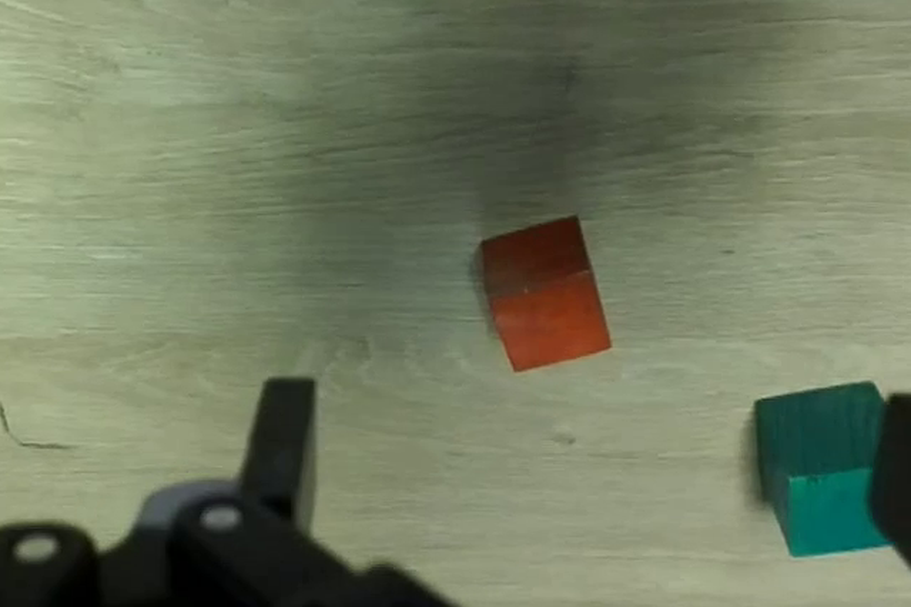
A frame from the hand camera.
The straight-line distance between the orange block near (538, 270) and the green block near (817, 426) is six inches.
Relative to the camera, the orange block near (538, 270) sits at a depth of sixteen inches.
